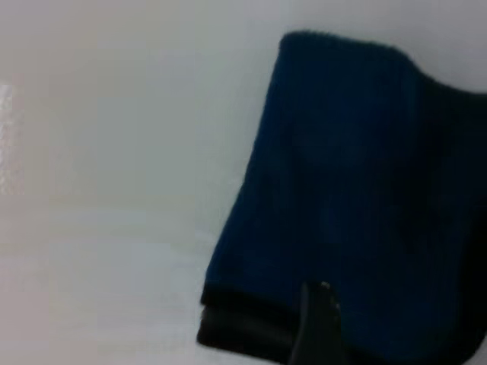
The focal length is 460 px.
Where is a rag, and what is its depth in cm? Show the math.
Pixel: (358, 190)
Edges: (341, 326), (398, 52)
Span in the image = √((398 − 341)² + (326 − 52)²) = 280 px
Real span ≈ 10.4 cm
Distance from the camera = focal length × real span ÷ span in the image = 460 × 10.4 ÷ 280 = 17.1 cm
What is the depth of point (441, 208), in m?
0.176
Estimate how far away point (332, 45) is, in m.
0.178
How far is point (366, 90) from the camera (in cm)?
17.5
